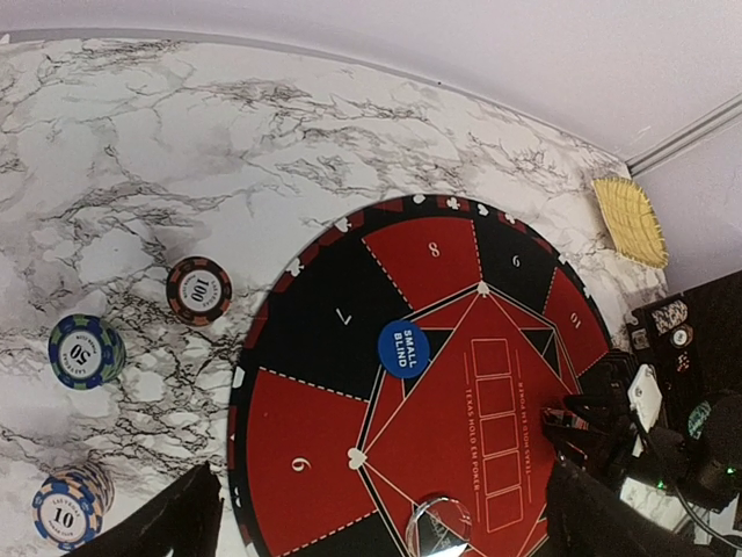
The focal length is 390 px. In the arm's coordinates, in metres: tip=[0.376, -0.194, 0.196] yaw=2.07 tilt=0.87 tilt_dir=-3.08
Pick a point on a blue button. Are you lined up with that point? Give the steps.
Blue button: pixel (402, 345)
Going straight down, the gripper lands at: (263, 443)
Offset right in the image ≈ 0.112 m
Offset up in the image ≈ 0.079 m
Image right, in the arm's axes = (cos(yaw), sin(yaw)) = (cos(2.07), sin(2.07)) = (-0.479, 0.878)
Image up, in the arm's axes = (-sin(yaw), cos(yaw)) = (-0.878, -0.479)
Move = offset right · image right + offset up · image up = 0.112 · (-0.479, 0.878) + 0.079 · (-0.878, -0.479) = (-0.123, 0.060) m
Target = tip + move = (0.376, -0.194) + (-0.123, 0.060) = (0.253, -0.134) m
Length of the move = √((-0.123)² + 0.060²) = 0.137 m
Lined up (within 0.02 m)? 0.137 ≥ 0.02, so no
